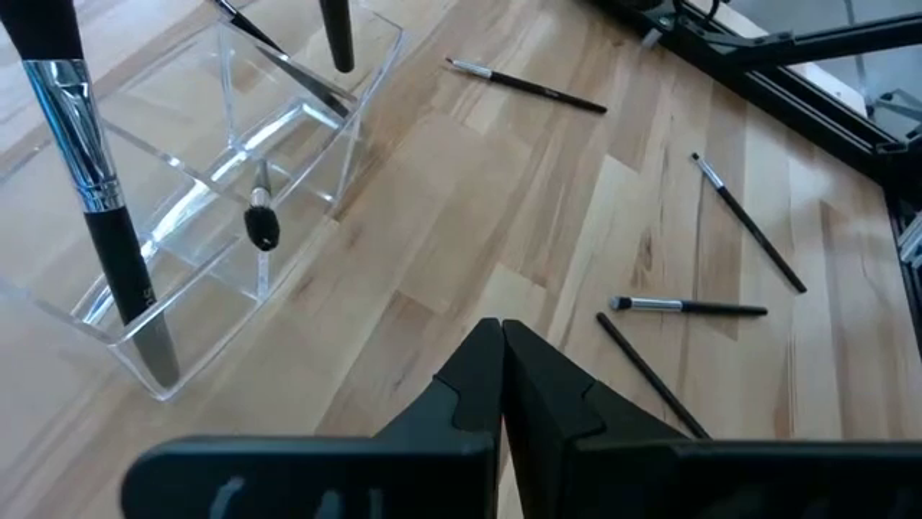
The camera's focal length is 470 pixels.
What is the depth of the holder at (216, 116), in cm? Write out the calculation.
Actual size ~ 13.2 cm
Edge pixels: (117, 89), (301, 250)
Apparent size = sqrt((301 - 117)**2 + (250 - 89)**2) = 244 px
Distance = focal length * actual size / apparent size = 470 * 13.2 / 244 = 25.4 cm
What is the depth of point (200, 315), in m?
0.209
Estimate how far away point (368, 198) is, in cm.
26.8
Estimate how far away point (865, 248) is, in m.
0.430
